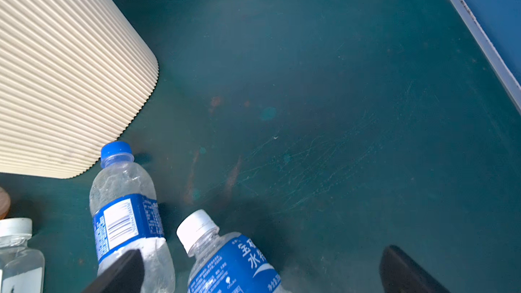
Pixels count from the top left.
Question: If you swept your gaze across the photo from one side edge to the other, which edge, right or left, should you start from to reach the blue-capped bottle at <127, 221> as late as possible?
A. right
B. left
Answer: A

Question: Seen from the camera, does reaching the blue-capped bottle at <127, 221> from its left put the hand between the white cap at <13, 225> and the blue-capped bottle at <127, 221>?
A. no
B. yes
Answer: B

